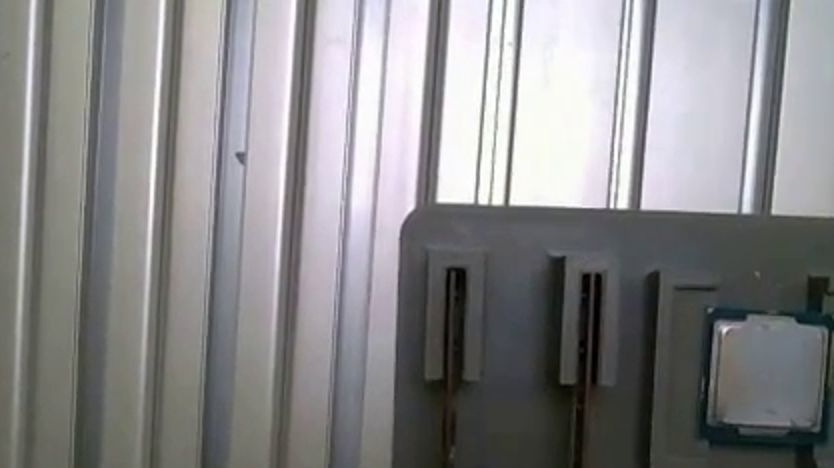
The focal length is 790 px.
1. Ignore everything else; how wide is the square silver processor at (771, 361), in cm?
3.2
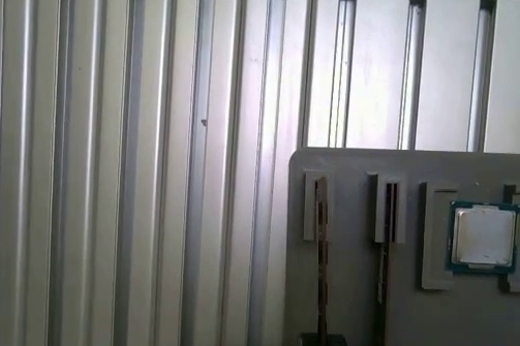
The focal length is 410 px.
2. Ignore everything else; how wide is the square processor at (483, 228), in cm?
3.5
